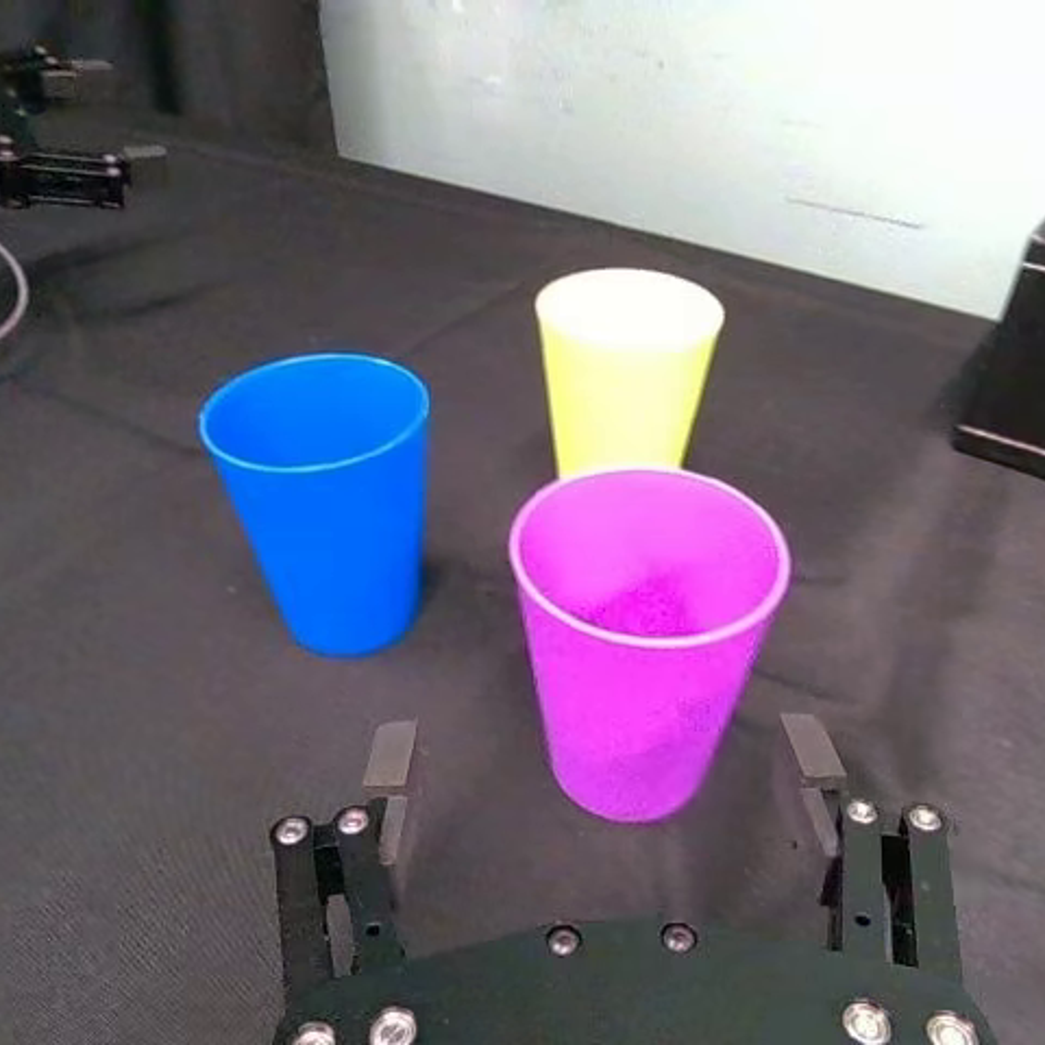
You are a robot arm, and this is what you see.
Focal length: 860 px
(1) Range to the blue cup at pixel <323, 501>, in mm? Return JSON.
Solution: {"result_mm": 227}
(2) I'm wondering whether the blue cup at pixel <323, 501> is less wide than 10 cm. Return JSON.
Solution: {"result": true}
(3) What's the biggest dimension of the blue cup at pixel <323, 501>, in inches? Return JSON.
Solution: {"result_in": 3.7}
